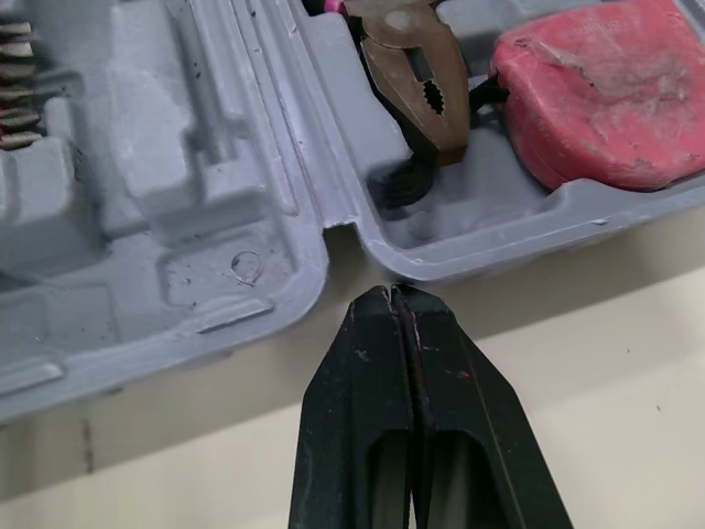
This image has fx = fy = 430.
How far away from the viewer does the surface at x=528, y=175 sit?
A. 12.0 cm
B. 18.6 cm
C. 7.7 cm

A.

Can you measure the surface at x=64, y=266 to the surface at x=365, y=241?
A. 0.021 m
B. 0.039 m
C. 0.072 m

C.

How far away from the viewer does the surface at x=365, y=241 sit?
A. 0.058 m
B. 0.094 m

B.

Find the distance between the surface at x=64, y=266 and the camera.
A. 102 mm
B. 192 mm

A.

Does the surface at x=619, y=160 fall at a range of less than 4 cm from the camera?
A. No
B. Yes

A.

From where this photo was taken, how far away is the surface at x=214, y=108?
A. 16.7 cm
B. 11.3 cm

B.

